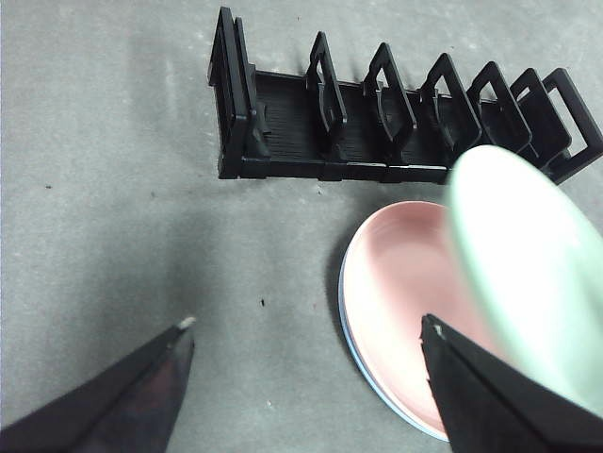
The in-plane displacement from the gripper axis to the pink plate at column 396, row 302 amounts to 7 cm to the right and 12 cm down.
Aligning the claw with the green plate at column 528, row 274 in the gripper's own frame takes 15 cm to the right and 6 cm down.
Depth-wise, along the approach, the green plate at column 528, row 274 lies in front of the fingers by 16 cm.
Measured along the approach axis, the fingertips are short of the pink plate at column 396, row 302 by 22 cm.
